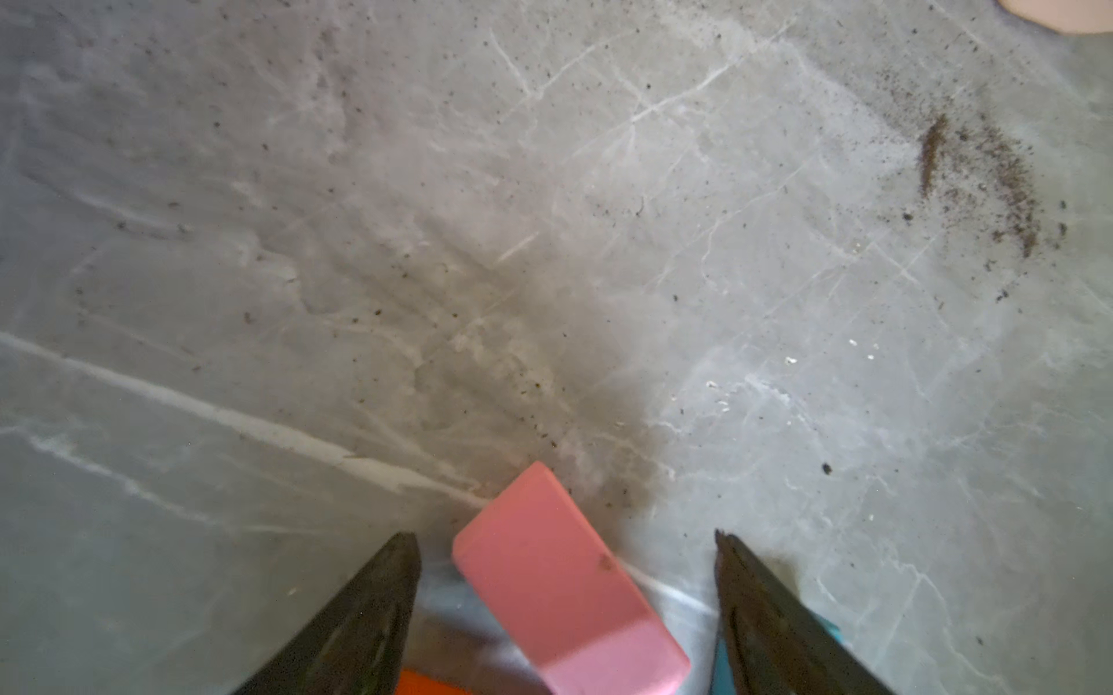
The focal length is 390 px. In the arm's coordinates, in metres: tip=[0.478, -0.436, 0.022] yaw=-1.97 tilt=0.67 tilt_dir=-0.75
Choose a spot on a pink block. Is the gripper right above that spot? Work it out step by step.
Pink block: at (559, 584)
Spot straight below the gripper: (560, 555)
Offset right in the image ≈ -0.002 m
Offset up in the image ≈ -0.002 m
Image right, in the arm's axes = (cos(yaw), sin(yaw)) = (cos(-1.97), sin(-1.97)) = (-0.389, -0.921)
Image up, in the arm's axes = (-sin(yaw), cos(yaw)) = (0.921, -0.389)
Move = offset right · image right + offset up · image up = -0.002 · (-0.389, -0.921) + (-0.002) · (0.921, -0.389) = (-0.001, 0.003) m
Target = tip + move = (0.478, -0.436) + (-0.001, 0.003) = (0.477, -0.433) m
Length of the move = √((-0.001)² + 0.003²) = 0.003 m
Lined up (within 0.02 m)? 0.003 < 0.02, so yes
